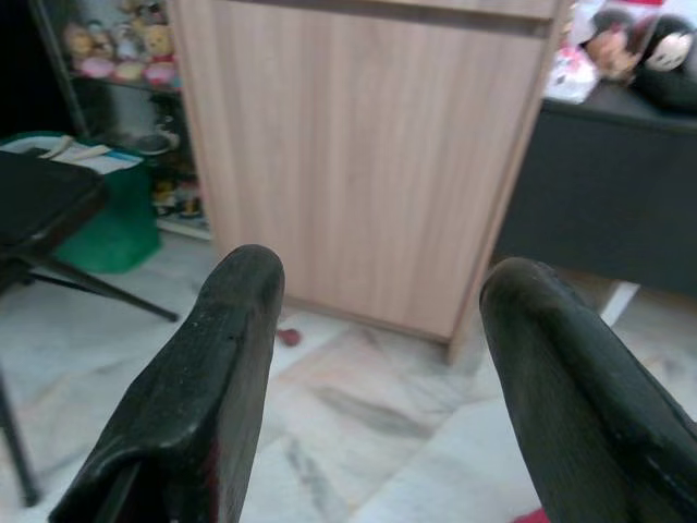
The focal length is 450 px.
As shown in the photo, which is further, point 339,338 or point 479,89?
point 339,338

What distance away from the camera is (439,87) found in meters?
0.622

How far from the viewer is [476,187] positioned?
2.309 ft

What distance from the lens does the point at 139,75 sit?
106.7 cm

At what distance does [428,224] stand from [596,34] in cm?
53.6

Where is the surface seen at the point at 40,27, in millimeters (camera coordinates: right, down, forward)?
(-698, -525, 1005)

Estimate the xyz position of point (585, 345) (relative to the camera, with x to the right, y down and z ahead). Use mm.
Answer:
(36, 13, 67)

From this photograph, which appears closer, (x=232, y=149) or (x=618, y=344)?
(x=618, y=344)

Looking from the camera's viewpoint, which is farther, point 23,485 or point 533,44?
point 23,485

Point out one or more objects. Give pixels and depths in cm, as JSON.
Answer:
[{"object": "wooden cabinet", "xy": [359, 151], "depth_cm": 72.2}]

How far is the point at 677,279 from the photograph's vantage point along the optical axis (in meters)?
0.884

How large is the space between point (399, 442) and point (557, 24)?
2.360ft

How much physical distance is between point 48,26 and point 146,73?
0.218 metres

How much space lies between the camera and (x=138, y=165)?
111.1 cm

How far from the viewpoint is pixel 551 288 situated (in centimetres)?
8.5

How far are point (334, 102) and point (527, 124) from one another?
0.930 feet

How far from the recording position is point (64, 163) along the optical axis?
0.814 meters

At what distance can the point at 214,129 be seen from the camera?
0.776 meters
